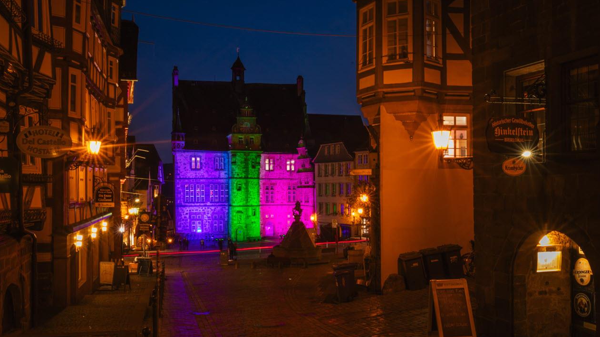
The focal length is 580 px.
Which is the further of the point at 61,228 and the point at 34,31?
the point at 61,228

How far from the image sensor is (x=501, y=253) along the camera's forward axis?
12.1 m

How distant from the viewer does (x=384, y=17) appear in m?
19.9

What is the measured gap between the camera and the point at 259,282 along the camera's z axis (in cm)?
2576

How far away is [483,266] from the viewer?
12.7m

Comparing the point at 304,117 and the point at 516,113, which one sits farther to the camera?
the point at 304,117

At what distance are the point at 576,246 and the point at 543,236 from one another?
134 cm

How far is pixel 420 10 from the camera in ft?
63.8

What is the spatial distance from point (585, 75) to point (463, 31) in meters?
10.6

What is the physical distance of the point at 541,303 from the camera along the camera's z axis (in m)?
12.1

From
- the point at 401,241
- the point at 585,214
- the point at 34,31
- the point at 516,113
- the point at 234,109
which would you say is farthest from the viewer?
the point at 234,109

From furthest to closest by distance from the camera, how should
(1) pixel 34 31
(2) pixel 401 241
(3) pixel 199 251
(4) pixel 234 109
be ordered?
(4) pixel 234 109
(3) pixel 199 251
(2) pixel 401 241
(1) pixel 34 31

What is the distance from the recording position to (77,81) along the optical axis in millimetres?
18218

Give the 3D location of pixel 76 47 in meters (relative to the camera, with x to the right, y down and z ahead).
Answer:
(-7.14, -3.87, 18.26)

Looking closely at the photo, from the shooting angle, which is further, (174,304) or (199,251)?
(199,251)

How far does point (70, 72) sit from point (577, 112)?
14.3 m

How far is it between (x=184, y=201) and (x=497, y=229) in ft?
194

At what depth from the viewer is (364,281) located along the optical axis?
21.7m

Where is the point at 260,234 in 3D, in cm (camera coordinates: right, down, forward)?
(-482, 812, 7154)

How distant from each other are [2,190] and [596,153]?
975 centimetres

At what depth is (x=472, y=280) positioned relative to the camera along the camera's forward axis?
20880 mm

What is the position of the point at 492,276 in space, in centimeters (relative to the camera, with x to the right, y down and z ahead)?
(398, 224, 1239)

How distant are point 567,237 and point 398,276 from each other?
8.94 metres
